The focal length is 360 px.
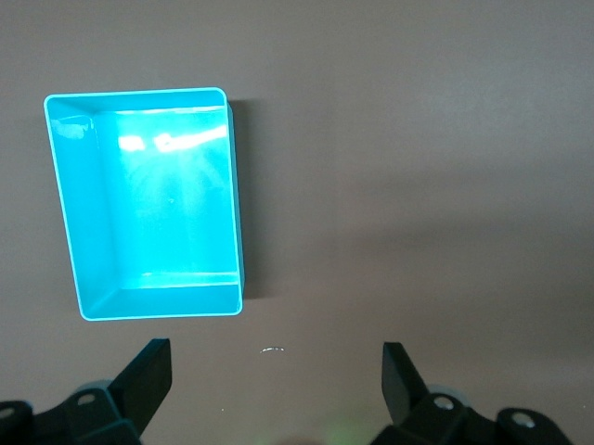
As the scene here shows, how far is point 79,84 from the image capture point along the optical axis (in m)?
0.558

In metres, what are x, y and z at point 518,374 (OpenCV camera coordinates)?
(0.416, 0.282, 0.679)

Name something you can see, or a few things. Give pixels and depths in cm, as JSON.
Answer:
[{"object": "bin", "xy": [65, 205], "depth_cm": 49.8}, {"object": "scrap", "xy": [271, 349], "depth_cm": 65.6}]

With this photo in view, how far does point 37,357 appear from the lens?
64.9 cm

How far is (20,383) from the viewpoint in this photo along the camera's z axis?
65.8 centimetres

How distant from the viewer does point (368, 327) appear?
0.653 meters

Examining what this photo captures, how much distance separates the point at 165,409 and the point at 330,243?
446 millimetres

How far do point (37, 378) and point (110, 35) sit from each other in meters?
0.615

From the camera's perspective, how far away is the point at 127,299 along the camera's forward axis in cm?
58.6

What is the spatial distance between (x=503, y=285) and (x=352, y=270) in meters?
0.276

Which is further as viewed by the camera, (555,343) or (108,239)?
(555,343)

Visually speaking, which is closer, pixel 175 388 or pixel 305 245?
pixel 305 245

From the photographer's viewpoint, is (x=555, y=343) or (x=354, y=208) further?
(x=555, y=343)

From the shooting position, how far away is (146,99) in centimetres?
50.3

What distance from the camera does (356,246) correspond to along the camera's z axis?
0.621m

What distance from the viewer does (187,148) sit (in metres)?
0.581

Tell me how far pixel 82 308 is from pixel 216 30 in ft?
1.527

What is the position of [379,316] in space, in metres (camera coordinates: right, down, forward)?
(0.143, 0.163, 0.648)
